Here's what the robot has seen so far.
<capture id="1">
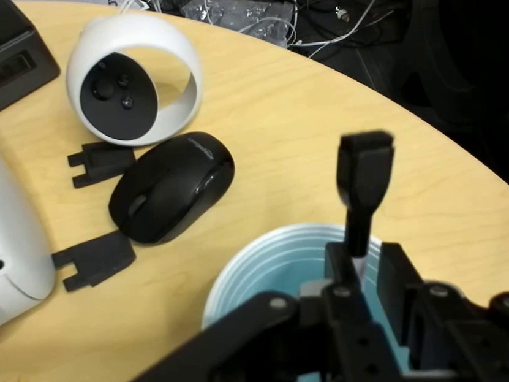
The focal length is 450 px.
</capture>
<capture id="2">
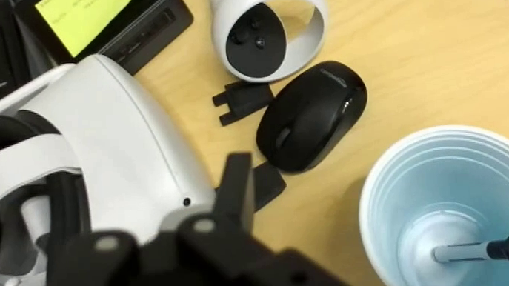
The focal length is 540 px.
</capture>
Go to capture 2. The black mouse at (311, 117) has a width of 0.058 metres.
